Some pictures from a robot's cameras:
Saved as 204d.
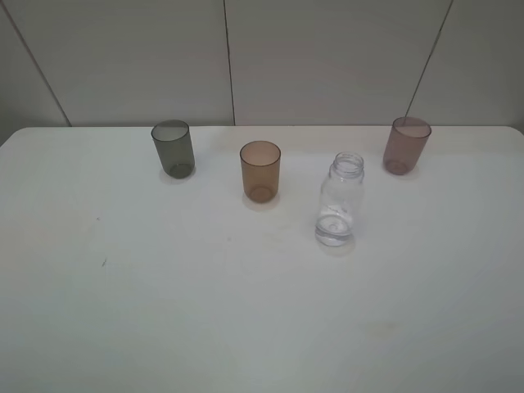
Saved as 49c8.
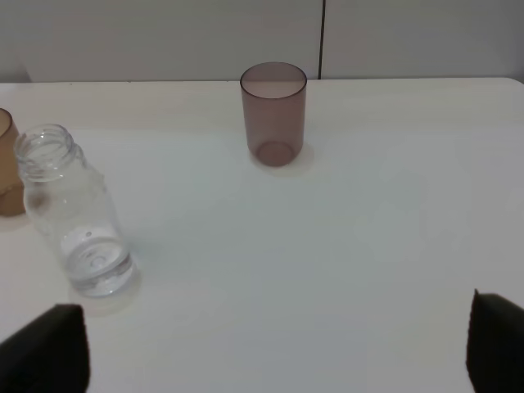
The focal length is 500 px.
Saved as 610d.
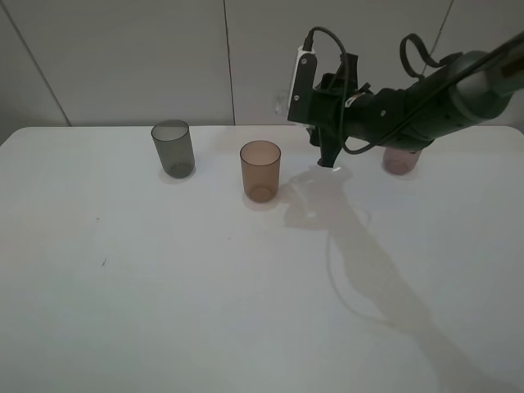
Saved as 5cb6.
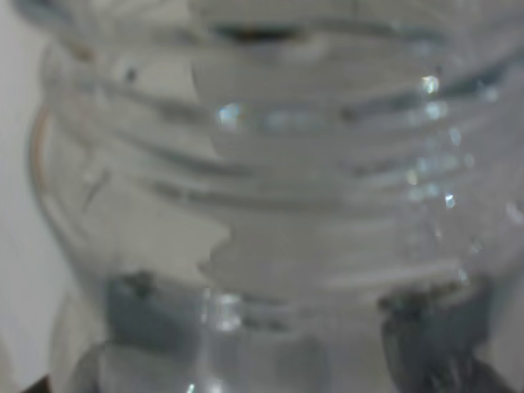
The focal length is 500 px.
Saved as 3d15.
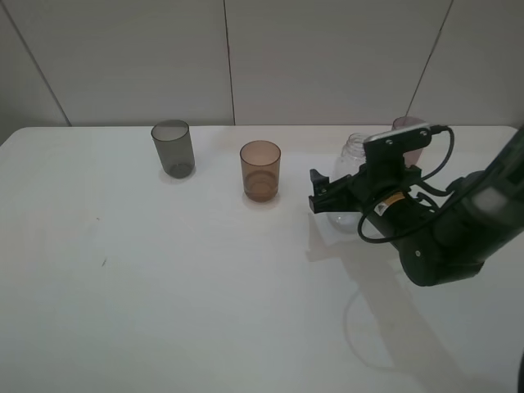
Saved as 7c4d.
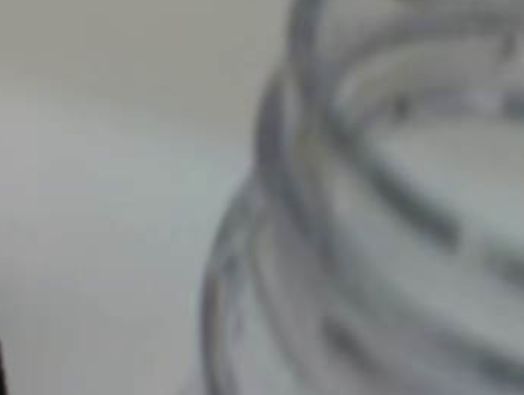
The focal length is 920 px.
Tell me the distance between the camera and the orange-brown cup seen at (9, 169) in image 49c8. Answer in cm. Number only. 48.1
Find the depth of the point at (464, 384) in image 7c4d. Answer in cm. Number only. 25.6
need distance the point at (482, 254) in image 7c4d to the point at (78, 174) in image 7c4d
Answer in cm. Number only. 13.3
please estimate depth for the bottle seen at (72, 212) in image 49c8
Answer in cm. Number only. 38.0
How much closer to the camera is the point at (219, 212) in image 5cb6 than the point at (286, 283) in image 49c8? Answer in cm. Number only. 22.1
